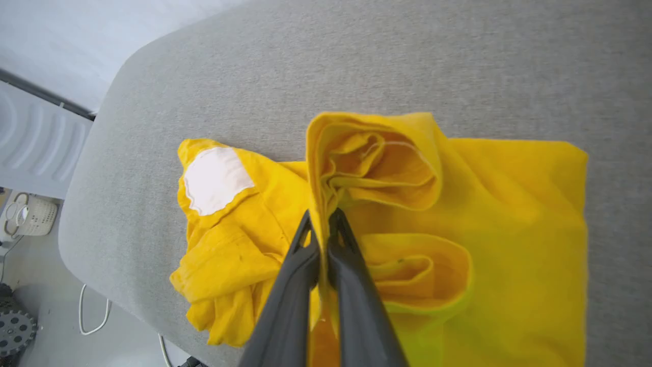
1. Given 40 centimetres, is point (264, 159) nearer the camera than that? True or false?
true
2. Compare point (219, 75) with point (221, 186): which one is closer to the camera?
point (221, 186)
3. Tell me the distance from the viewpoint to point (234, 102). Roughly is fine. Say it as you would aloud.
twenty-nine centimetres
4. please estimate depth for point (70, 81)
Roughly is fine. Say it as you would aloud.
one hundred three centimetres
5. Work out how far point (116, 259) is from the camera's viewpoint. Roughly is fine. Say it as you would aloud.
thirty-two centimetres
6. Camera distance of point (140, 182)? Roughly is fine. Say it as you would aloud.
thirty-two centimetres
